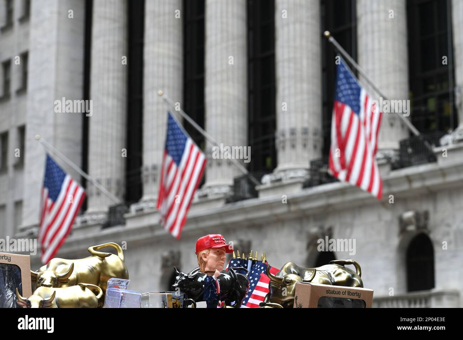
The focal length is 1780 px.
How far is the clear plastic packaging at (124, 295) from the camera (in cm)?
1123.0
